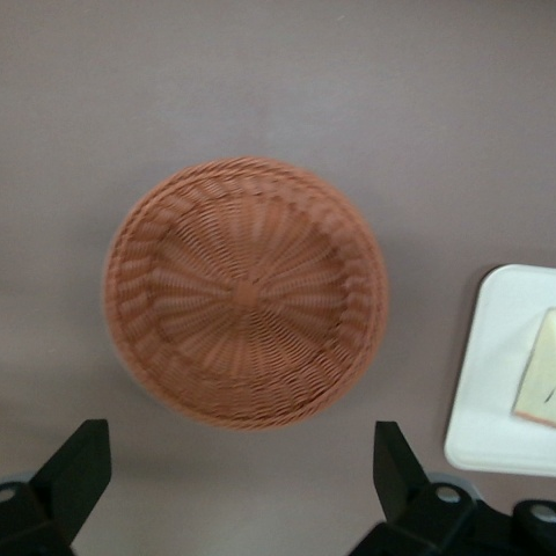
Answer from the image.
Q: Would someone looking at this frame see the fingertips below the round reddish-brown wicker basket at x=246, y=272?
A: Yes
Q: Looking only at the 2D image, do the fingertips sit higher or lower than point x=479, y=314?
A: Lower
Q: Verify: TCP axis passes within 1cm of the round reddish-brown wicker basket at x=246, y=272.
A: No
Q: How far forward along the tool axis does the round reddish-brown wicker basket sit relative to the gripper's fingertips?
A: About 34.0cm
